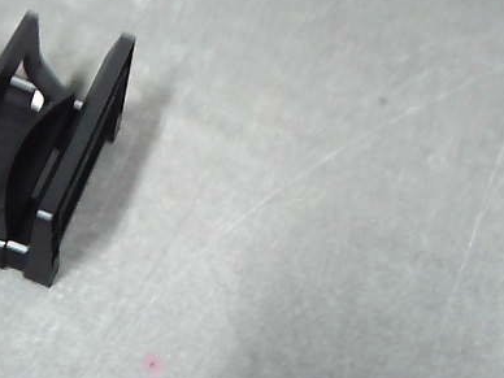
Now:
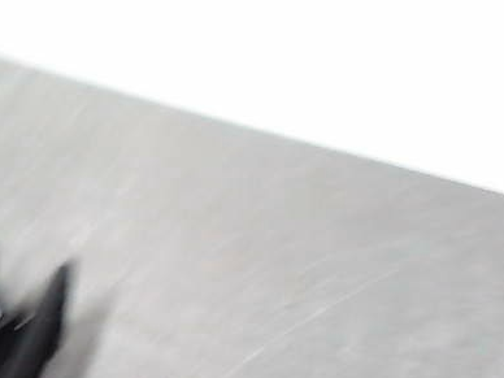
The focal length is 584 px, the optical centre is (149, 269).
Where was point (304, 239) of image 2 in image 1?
[412, 17]
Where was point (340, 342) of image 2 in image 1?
[431, 147]
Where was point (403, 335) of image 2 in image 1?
[503, 145]
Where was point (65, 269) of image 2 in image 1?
[133, 40]
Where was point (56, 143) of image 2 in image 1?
out of view
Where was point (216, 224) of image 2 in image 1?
out of view
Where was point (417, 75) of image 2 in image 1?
out of view
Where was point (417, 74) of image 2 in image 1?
out of view
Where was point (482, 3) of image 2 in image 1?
out of view
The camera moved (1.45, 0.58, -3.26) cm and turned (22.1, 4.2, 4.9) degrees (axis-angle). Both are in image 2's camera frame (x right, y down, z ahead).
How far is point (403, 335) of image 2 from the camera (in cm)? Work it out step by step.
In image 1: (503, 145)
Lens distortion: small
With the camera's turn undone = (503, 145) rotated by (-22.1, -4.2, -4.9) degrees = (440, 347)
Parallax in x = 440 − 403 = 37 px
Pixels from centre = 440 − 149 = 291 px
Depth = (focal length × move right − pixels from centre × move ahead) ÷ parallax = (584 × 1.45 − 291 × (-3.26)) ÷ 37 = (846.8 − (-948.66)) ÷ 37 = 1795.46 ÷ 37 = 48.5 cm
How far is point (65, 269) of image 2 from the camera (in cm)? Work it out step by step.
In image 1: (133, 40)
Lens distortion: small
With the camera's turn undone = (133, 40) rotated by (-22.1, -4.2, -4.9) degrees = (83, 279)
Parallax in x = 83 − 65 = 18 px
Pixels from centre = 83 − 149 = -66 px
Depth = (focal length × move right − pixels from centre × move ahead) ÷ parallax = (584 × 1.45 − (-66) × (-3.26)) ÷ 18 = (846.8 − 215.16) ÷ 18 = 631.64 ÷ 18 = 35.1 cm
